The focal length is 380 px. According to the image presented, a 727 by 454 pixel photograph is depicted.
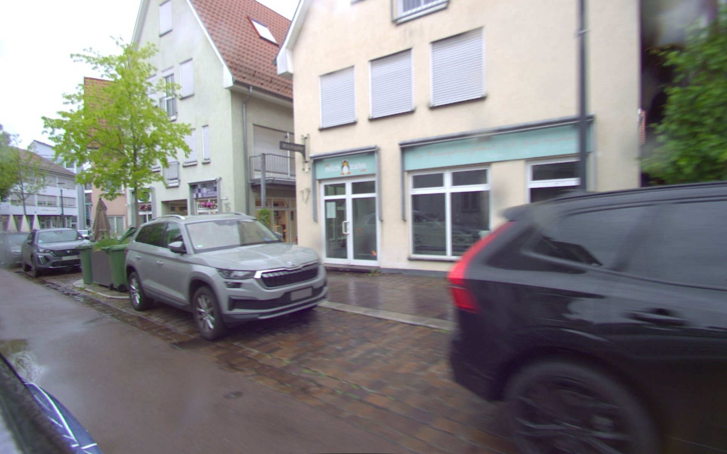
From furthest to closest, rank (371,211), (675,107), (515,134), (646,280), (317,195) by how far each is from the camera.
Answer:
(371,211) → (317,195) → (515,134) → (675,107) → (646,280)

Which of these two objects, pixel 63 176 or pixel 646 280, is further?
pixel 63 176

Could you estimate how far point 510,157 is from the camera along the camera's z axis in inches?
296

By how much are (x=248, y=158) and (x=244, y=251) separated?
10055mm

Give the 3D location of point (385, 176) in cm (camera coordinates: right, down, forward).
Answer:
(67, -116, 924)

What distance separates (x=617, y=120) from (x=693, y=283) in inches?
239

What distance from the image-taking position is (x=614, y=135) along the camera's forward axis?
659 cm

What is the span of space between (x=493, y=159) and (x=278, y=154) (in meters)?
10.4

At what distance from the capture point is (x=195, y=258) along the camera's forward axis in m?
5.18

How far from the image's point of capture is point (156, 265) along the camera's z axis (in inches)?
236

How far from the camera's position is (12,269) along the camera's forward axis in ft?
52.3

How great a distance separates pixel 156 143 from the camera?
9.78 meters

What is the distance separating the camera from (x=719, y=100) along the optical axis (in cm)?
487

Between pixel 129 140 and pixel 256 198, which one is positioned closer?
pixel 129 140

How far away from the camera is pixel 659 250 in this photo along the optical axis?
1.88m

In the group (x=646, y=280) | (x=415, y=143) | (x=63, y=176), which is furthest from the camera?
(x=63, y=176)

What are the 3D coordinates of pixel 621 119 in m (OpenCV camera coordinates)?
(4.57, -1.79, 6.55)

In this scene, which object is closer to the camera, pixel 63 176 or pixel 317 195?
pixel 317 195

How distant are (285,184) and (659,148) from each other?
1145 centimetres

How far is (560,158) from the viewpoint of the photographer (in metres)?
7.17

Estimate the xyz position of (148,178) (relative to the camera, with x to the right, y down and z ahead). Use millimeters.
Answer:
(-5374, -1176, 9727)

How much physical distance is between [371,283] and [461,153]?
3728mm

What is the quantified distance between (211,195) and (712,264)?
1505cm
